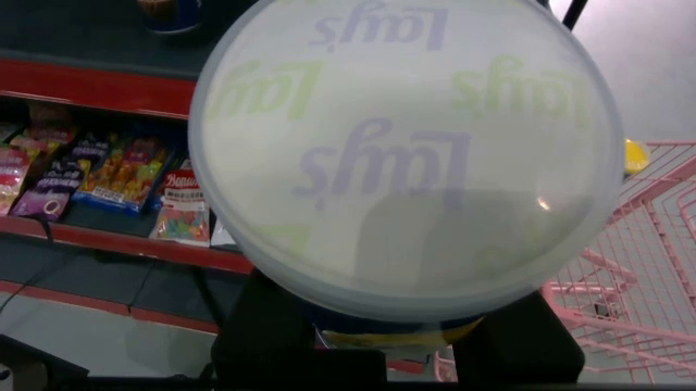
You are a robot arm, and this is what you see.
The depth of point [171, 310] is 41 in.
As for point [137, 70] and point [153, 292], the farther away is point [153, 292].
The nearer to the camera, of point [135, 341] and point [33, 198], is point [33, 198].
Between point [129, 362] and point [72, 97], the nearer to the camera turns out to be point [72, 97].
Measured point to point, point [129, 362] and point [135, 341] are 2 in apart.
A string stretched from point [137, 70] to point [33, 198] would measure 24 in.
